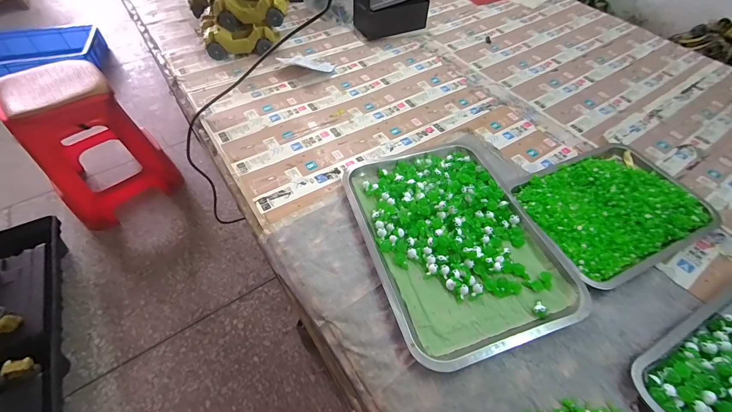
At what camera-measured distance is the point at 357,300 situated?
444 millimetres

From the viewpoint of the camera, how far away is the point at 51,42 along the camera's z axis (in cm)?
191.0

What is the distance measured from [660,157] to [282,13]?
2.805 feet

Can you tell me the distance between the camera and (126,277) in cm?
120.5

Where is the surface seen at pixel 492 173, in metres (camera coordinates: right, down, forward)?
(0.217, -0.056, 0.569)

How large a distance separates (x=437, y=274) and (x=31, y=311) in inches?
48.61

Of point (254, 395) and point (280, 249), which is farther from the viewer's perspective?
point (254, 395)

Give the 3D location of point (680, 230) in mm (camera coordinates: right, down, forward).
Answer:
(479, 37, 504)

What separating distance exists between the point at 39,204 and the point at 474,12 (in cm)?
182.3

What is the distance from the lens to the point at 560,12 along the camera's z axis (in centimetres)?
101.7

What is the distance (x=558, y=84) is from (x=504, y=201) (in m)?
0.432

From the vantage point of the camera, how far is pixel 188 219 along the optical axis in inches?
52.97

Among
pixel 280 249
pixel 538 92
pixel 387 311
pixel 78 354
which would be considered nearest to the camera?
pixel 387 311

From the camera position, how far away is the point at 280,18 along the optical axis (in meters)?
0.777

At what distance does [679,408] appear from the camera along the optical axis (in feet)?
1.198

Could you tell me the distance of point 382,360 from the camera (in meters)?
0.401

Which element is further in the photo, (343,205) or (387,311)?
(343,205)

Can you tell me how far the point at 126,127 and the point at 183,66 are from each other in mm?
602

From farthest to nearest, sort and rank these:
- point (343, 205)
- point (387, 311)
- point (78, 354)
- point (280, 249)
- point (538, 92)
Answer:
point (78, 354), point (538, 92), point (343, 205), point (280, 249), point (387, 311)

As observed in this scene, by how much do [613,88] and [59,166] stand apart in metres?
1.678

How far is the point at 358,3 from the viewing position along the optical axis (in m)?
0.846

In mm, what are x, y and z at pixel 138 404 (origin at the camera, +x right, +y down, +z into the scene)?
(-675, 587, 981)

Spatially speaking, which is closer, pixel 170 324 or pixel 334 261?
pixel 334 261
